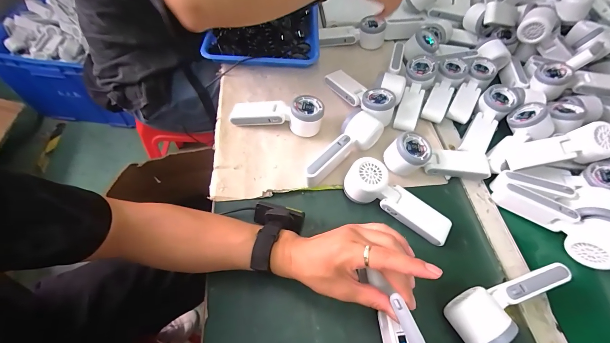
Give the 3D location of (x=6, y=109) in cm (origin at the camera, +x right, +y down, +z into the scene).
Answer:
(-137.8, -28.7, 127.8)

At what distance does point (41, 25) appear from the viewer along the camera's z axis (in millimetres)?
1421

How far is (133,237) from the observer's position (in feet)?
1.09

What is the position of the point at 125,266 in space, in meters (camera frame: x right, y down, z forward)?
(-0.326, 0.171, 0.501)

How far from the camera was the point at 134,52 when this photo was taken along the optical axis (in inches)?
25.94

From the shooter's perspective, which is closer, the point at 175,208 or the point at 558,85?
the point at 175,208

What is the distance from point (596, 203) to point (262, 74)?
626mm

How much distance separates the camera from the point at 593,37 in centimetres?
58.8

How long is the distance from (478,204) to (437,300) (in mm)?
176

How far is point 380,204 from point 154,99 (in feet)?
1.91

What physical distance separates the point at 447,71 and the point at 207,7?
0.47 metres

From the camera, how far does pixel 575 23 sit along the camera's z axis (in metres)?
0.66

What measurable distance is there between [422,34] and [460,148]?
28.6 cm

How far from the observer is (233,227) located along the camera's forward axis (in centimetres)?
35.9

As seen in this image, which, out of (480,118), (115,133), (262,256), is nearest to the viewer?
(262,256)

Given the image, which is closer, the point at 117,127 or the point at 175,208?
the point at 175,208

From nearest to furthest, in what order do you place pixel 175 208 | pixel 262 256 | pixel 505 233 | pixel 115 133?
pixel 262 256 → pixel 175 208 → pixel 505 233 → pixel 115 133

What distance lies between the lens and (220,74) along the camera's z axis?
614 millimetres

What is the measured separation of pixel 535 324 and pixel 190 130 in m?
0.87

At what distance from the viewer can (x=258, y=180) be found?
0.46 m

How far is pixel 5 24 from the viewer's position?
4.417 feet

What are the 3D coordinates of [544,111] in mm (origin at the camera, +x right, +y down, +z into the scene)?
(418, -105, 483)

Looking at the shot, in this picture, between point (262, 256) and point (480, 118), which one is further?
point (480, 118)
